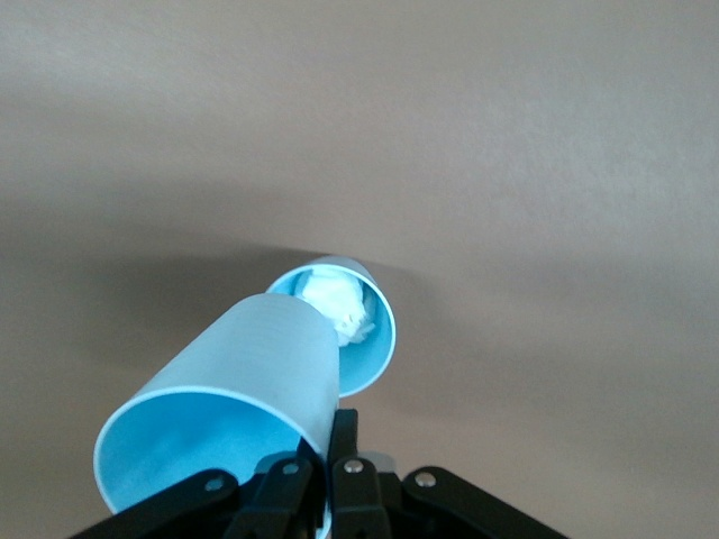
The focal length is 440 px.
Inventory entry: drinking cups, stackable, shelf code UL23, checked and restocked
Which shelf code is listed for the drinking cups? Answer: UL23
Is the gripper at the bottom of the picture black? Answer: Yes, the gripper is black.
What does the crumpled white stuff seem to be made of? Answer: Tissue or thin paper
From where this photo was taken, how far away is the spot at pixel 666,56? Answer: 270 millimetres
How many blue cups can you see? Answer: Two
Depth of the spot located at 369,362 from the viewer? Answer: 275 millimetres
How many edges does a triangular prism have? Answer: Nine edges
